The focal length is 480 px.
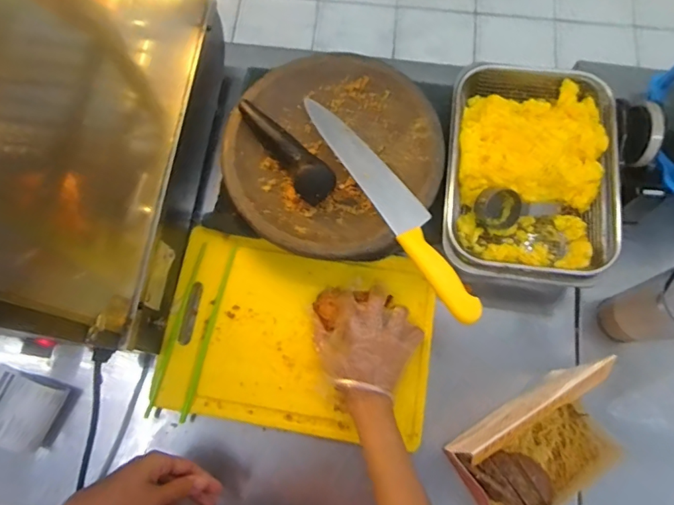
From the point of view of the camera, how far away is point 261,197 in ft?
2.082

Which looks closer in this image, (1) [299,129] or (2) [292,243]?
(2) [292,243]

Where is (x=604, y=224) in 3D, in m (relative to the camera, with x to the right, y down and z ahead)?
(0.347, -0.036, 0.623)

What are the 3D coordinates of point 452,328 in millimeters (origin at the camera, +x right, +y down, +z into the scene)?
(165, 109, 690)

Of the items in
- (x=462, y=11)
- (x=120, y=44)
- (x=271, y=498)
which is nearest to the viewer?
(x=120, y=44)

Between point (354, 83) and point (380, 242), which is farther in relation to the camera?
point (354, 83)

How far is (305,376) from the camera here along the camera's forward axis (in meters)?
0.616

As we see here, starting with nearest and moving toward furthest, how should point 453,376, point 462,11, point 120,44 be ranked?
point 120,44, point 453,376, point 462,11

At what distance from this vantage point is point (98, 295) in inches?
20.49

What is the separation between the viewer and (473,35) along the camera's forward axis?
1.876 meters

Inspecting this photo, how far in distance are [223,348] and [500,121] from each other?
0.488 m

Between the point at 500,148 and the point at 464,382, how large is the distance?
1.067 ft

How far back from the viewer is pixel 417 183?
0.637 metres

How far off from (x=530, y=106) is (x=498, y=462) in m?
0.488

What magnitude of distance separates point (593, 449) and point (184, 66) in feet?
2.288

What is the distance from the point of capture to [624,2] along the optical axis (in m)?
1.970

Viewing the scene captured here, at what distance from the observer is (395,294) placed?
652mm

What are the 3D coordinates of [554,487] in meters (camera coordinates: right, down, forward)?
(0.255, 0.275, 0.562)

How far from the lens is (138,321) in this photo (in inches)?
21.07

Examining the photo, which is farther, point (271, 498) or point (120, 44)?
point (271, 498)

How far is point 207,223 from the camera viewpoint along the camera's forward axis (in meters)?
0.679

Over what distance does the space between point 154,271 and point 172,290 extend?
84 millimetres

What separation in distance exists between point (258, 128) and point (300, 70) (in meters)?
0.106
